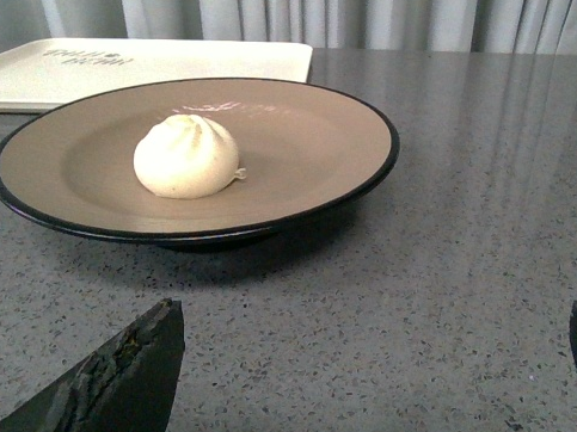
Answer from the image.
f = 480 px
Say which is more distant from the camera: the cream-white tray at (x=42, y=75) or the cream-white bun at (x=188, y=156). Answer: the cream-white tray
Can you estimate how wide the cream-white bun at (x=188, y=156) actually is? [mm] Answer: 57 mm
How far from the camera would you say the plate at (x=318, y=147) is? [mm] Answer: 313 mm
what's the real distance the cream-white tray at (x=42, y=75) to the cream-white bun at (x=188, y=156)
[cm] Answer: 42.5 cm
